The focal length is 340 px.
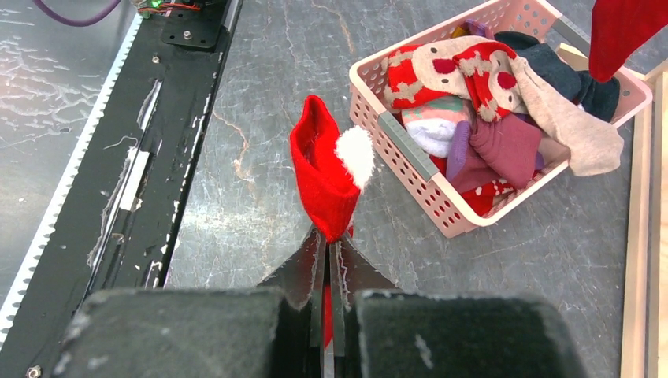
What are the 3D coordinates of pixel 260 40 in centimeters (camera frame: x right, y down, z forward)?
(-9.9, -20.6, 46.7)

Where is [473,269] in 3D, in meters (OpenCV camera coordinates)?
(0.153, 0.086, 0.368)

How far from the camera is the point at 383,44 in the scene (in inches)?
19.19

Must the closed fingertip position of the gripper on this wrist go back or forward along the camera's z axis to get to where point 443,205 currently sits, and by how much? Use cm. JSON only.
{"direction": "forward", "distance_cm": 19.1}

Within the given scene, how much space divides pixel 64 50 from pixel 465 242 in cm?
54.2

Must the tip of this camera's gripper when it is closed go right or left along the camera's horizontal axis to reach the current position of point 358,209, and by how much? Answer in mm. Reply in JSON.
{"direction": "right", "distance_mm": 31}

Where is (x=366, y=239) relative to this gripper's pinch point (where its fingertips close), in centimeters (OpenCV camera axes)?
(3.9, 3.6, 22.0)

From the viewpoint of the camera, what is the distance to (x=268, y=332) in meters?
0.032

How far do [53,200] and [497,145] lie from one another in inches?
17.89

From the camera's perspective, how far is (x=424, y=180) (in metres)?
0.345

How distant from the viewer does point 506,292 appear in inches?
14.25

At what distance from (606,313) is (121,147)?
562mm

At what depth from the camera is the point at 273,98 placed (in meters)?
0.431

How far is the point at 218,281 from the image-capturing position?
1.106 ft

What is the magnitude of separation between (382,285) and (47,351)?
0.361 metres

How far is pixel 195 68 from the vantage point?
435mm

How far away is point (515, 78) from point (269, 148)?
0.282 meters

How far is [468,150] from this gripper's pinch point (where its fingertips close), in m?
0.231

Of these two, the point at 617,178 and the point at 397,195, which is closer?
the point at 397,195

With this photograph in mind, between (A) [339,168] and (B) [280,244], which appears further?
(B) [280,244]

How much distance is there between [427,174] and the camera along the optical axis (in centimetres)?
31.6

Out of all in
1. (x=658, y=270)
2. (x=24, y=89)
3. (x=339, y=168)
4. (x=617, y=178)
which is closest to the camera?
(x=339, y=168)

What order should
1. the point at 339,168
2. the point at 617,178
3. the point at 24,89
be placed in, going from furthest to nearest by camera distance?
the point at 617,178 > the point at 24,89 > the point at 339,168

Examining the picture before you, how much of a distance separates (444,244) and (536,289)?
0.355ft

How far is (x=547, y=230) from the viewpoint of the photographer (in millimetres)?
396

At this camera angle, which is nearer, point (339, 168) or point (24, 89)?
point (339, 168)

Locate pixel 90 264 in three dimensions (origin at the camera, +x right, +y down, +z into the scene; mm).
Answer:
(-235, 73, 328)
